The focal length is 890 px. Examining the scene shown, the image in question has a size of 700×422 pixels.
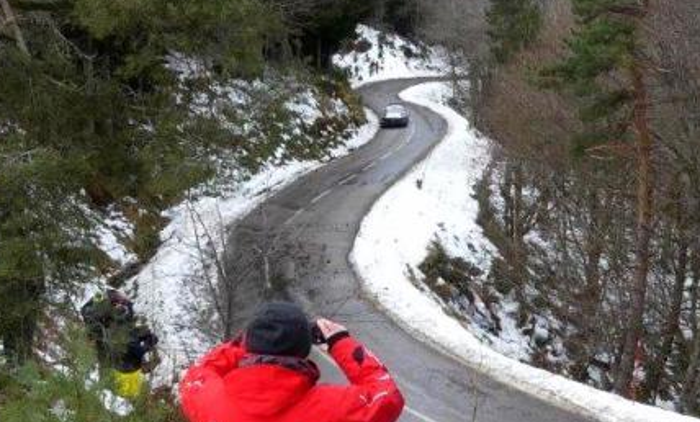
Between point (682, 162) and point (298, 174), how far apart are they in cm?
1548

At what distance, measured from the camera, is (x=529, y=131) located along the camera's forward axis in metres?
23.2

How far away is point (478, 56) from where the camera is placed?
38601mm

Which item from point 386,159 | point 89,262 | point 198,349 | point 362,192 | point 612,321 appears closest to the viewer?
point 89,262

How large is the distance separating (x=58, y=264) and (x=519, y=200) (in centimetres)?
2077

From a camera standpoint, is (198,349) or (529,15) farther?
(529,15)

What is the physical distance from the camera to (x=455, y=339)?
636 inches

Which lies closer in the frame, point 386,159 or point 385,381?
point 385,381

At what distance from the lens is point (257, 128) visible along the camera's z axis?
400 inches

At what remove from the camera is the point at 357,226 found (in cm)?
2440

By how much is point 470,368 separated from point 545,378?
58.5 inches

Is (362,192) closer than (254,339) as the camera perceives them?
No

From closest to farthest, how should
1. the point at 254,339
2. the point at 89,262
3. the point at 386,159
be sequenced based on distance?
1. the point at 254,339
2. the point at 89,262
3. the point at 386,159

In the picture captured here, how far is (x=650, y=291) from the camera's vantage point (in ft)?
70.0

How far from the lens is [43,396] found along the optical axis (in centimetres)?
307

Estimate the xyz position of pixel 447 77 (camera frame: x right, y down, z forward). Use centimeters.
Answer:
(607, -831, 5508)

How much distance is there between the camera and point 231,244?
20.8 meters

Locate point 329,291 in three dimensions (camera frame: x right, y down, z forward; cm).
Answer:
(-42, 174, 1960)

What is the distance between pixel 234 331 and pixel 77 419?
13.7 metres

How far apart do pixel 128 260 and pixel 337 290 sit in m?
4.99

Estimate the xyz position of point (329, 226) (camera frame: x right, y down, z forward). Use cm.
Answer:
(-54, 41, 2450)

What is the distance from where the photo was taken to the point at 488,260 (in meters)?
26.8

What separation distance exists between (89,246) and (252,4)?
2746 millimetres
